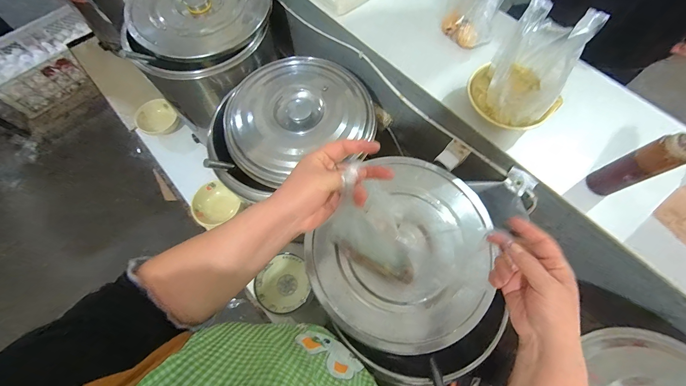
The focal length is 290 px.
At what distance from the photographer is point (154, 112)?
1188 millimetres

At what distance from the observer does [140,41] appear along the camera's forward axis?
28.95 inches

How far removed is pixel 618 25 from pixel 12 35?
108.56 inches

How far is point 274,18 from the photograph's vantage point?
0.910m

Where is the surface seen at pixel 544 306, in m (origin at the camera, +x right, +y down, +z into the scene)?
(0.217, 0.122, 0.310)

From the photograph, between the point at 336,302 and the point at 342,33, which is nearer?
the point at 336,302

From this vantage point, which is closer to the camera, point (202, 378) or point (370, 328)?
point (202, 378)

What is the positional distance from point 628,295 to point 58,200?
7.874ft

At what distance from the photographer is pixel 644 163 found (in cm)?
44.3

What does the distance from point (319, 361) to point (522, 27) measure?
1.664 feet

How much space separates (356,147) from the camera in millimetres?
353

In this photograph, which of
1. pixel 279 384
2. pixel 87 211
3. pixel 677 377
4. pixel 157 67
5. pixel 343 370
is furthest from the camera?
pixel 87 211

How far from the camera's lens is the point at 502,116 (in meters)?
0.513

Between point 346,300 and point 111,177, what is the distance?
5.422 ft

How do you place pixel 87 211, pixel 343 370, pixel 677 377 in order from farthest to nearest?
pixel 87 211
pixel 677 377
pixel 343 370

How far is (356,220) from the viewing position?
420mm

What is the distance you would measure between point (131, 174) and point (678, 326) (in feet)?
6.756

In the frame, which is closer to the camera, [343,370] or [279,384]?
[279,384]

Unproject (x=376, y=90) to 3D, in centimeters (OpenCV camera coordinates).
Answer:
(9.0, -27.8, 78.4)

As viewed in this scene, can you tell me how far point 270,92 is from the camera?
2.223ft

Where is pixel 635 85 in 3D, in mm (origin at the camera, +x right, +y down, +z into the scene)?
(2006, -736, 1974)

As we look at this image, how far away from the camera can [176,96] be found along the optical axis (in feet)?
2.613

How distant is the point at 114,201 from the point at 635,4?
87.81 inches
